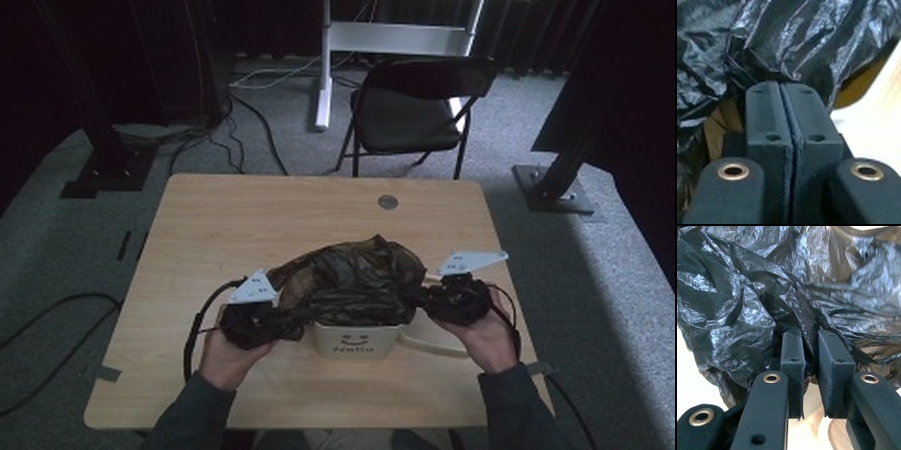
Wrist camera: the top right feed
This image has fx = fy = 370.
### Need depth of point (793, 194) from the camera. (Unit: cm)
Somewhere near 8.2 centimetres.

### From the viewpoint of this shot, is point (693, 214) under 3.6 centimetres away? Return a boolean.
false

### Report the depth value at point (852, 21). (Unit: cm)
About 14.5 centimetres.

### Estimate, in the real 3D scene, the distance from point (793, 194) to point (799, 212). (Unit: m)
Just about 0.004 metres.

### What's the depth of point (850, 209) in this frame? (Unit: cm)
6.8 centimetres from the camera.

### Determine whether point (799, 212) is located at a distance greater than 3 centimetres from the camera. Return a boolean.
true

